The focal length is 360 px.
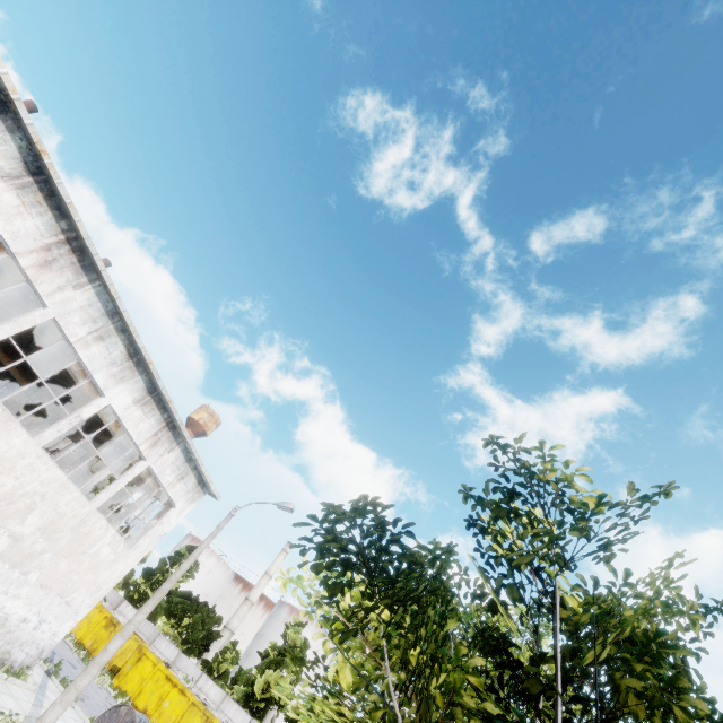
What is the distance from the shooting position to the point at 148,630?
3416 cm

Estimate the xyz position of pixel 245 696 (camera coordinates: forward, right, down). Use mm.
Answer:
(31016, -9935, 28738)

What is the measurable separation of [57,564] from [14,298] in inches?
600

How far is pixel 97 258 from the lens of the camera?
12773 mm

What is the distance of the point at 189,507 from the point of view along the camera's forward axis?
2047cm

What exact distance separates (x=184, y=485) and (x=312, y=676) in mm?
56306

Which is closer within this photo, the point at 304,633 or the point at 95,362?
the point at 95,362

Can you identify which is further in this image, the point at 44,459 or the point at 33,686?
the point at 33,686

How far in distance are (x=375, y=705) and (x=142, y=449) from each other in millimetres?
16197

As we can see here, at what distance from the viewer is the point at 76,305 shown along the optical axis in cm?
1297

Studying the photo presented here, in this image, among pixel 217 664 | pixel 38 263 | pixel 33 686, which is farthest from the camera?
pixel 217 664

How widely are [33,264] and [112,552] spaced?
13271 mm

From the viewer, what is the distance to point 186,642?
36188mm

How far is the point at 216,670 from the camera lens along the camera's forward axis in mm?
39562

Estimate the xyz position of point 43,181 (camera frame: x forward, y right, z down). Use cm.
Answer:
(1129, -993, -563)

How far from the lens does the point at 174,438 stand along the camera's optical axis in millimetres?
18297

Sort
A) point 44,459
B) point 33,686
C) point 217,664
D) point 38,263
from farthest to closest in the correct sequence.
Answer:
1. point 217,664
2. point 33,686
3. point 44,459
4. point 38,263

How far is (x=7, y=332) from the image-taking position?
37.8 ft

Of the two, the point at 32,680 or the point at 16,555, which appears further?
the point at 32,680

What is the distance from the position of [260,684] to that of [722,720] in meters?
38.1

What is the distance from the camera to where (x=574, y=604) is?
447cm

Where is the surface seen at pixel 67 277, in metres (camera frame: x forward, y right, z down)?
(12.51, -10.18, -2.91)

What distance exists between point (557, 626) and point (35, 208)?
16.1 metres
